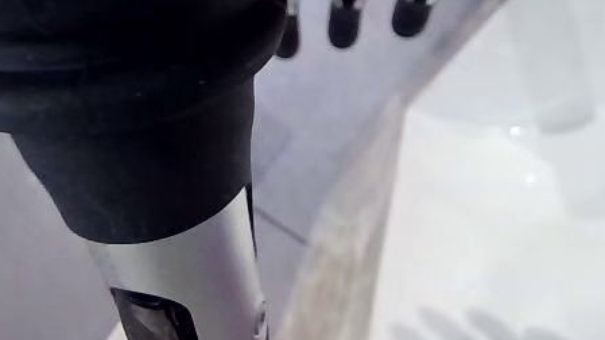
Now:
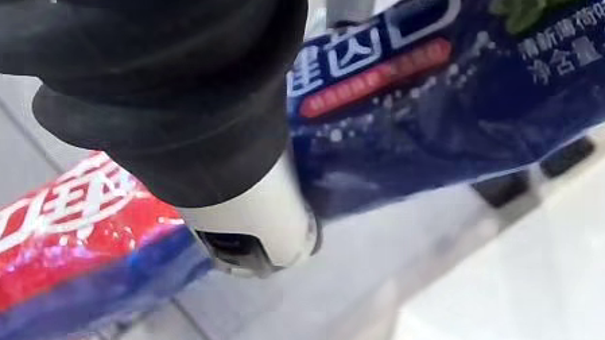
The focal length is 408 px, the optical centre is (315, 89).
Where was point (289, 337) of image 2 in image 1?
[308, 170]
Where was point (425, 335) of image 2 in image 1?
[434, 122]
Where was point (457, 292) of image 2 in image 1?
[463, 74]
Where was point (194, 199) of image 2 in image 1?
on the gripper
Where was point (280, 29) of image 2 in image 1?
on the gripper
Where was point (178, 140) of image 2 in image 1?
on the gripper
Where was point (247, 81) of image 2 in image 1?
on the gripper
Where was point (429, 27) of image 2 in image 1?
out of view
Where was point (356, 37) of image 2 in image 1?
out of view
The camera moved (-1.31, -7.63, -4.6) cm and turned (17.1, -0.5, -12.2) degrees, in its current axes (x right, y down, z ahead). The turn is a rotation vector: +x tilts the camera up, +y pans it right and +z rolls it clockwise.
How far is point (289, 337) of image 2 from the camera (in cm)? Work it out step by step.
Match in image 1: (308, 170)
Lens distortion: small
Corrected for the turn = (308, 170) rotated by (-17.1, 0.5, 12.2) degrees = (278, 304)
Disparity in y = 304 − 337 = -33 px
Pixels from centre = 304 − 89 = 215 px
Depth = (focal length × move down − pixels from centre × move ahead) / disparity = (408 × (-7.63) − 215 × (-4.6)) / (-33) = (-3113.04 − (-989)) / (-33) = -2124.04 / (-33) = 64.4 cm
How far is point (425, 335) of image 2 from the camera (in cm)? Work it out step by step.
Match in image 1: (434, 122)
Lens distortion: small
Corrected for the turn = (434, 122) rotated by (-17.1, 0.5, 12.2) degrees = (424, 279)
Disparity in y = 279 − 335 = -56 px
Pixels from centre = 279 − 89 = 190 px
Depth = (focal length × move down − pixels from centre × move ahead) / disparity = (408 × (-7.63) − 190 × (-4.6)) / (-56) = (-3113.04 − (-874)) / (-56) = -2239.04 / (-56) = 40.0 cm
